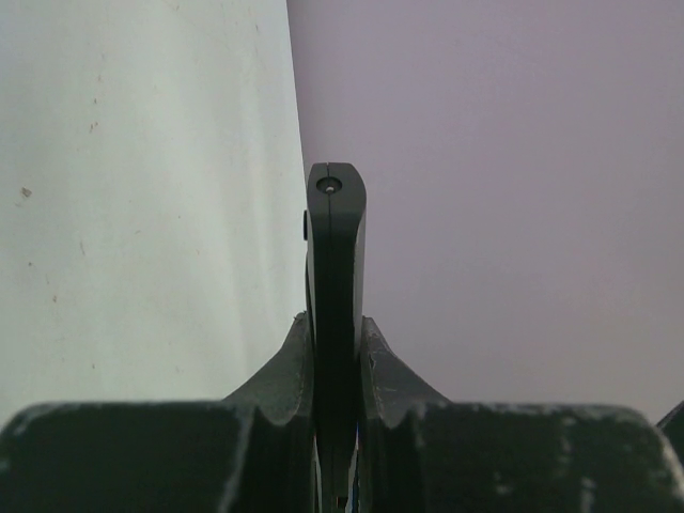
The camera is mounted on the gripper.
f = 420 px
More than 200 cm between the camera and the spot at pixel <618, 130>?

No

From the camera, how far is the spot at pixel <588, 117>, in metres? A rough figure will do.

0.70

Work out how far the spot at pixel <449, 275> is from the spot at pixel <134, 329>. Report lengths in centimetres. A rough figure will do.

60

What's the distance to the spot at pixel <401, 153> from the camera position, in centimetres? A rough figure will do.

74

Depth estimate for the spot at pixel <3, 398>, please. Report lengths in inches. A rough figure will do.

6

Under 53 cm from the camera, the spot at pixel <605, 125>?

No

